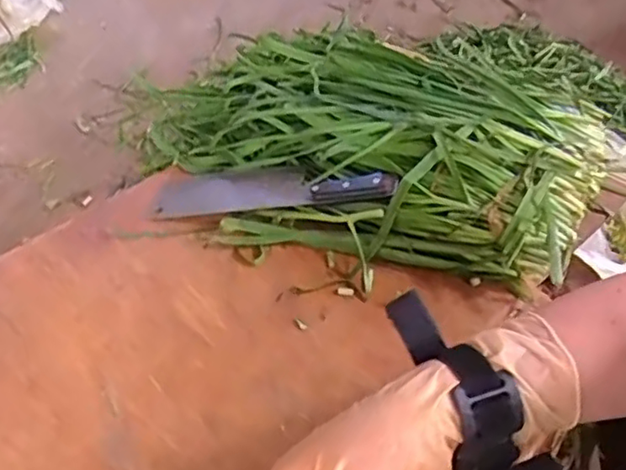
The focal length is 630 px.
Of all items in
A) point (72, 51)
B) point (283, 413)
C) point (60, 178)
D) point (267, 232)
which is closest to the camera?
point (283, 413)

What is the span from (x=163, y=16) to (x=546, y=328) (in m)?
2.047

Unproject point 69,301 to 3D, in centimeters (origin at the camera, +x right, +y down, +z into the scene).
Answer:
(-23.2, 6.4, 62.6)

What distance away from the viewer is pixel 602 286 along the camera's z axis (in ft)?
1.171

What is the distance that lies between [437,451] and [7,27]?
199.5 centimetres

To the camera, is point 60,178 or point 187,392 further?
point 60,178

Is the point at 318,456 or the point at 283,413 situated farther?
the point at 283,413

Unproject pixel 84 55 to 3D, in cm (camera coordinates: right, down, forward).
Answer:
(-64.8, -51.3, 184.7)

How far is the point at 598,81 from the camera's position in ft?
4.907

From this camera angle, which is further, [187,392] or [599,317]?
[187,392]

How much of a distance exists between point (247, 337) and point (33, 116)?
1268mm

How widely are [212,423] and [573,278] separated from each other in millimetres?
382

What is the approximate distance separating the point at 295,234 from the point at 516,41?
130.0cm

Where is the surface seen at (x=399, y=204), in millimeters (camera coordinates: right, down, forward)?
(85, -30, 611)

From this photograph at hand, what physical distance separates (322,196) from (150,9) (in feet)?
5.759

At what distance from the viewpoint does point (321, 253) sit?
0.651 m

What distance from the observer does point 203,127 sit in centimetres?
78.3

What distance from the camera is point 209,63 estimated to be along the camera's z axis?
176.9cm

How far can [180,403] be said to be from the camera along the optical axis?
21.26 inches

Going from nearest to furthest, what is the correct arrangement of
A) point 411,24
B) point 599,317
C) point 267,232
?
point 599,317, point 267,232, point 411,24

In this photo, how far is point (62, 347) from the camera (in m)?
0.588

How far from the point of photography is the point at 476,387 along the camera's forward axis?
32.1 centimetres

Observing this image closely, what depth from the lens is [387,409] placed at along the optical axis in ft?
1.038
